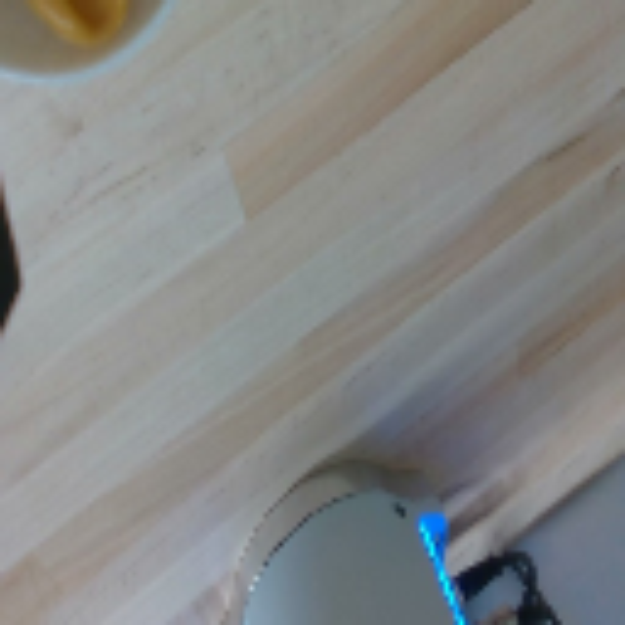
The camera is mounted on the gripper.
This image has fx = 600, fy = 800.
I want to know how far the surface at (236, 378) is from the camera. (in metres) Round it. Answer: 0.35 m or so.
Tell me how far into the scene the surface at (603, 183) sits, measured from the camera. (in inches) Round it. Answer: About 15 in.
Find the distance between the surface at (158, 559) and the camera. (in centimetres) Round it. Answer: 39 cm.
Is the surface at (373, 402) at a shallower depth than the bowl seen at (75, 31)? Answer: no
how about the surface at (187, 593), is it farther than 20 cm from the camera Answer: yes
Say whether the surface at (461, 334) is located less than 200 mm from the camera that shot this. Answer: no
